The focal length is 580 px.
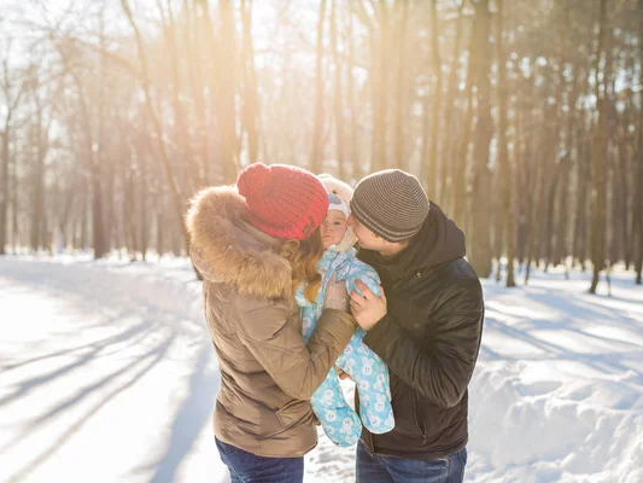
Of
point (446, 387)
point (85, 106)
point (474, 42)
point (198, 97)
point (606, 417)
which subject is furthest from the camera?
point (85, 106)

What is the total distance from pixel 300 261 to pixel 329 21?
15723 mm

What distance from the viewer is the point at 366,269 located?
7.10ft

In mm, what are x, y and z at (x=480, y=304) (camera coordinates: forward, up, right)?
(2032, -222, 559)

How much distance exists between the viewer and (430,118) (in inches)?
989

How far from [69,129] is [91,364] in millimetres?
33921

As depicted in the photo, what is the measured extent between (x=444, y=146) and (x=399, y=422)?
45.9ft

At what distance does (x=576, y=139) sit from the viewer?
88.0ft

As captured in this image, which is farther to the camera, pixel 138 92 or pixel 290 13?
pixel 138 92

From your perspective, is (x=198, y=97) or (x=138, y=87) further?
(x=138, y=87)

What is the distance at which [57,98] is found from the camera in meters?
34.7

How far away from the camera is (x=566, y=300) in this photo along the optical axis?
11440 mm

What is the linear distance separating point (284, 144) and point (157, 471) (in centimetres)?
2900

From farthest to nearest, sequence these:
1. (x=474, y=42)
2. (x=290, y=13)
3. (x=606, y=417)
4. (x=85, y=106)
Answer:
(x=85, y=106) → (x=290, y=13) → (x=474, y=42) → (x=606, y=417)

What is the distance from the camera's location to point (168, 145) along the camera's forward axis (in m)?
26.4

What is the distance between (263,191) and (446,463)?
3.97 ft

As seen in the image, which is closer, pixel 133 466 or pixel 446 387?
pixel 446 387

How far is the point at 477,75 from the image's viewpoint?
14.7 meters

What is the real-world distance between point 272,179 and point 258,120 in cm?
2154

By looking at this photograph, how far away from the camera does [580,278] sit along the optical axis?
20166 millimetres

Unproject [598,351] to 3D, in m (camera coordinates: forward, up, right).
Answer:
(6.08, -1.16, 2.92)

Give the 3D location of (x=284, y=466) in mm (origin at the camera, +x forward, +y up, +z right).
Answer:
(2216, -859, -143)

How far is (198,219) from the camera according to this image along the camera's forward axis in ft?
6.89
